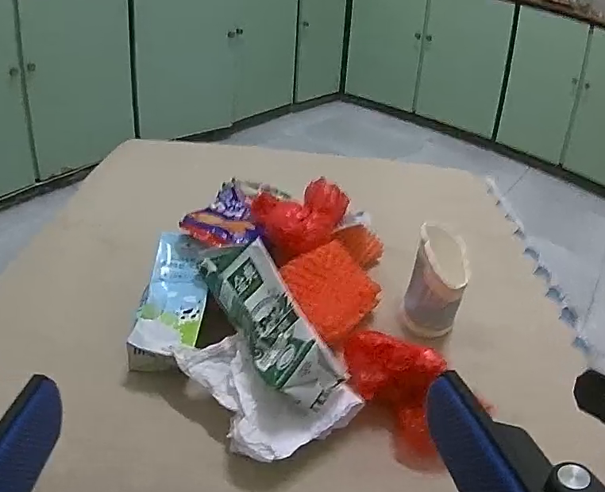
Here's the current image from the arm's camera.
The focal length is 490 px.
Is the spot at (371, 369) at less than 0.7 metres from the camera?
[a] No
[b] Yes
b
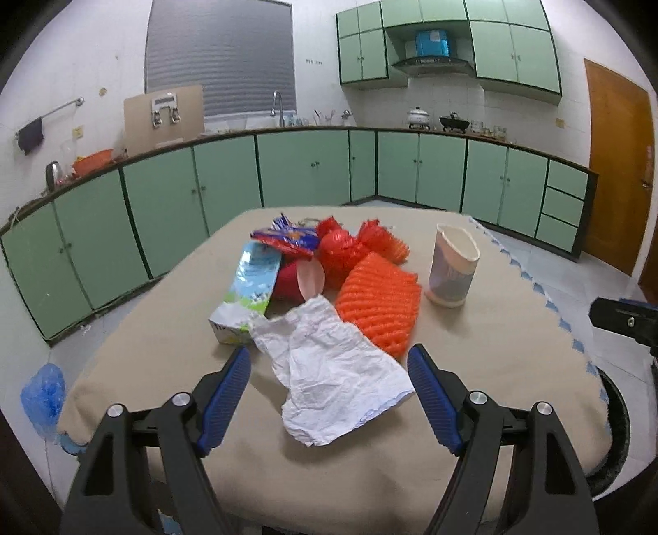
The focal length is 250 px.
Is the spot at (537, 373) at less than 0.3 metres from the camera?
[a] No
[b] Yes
b
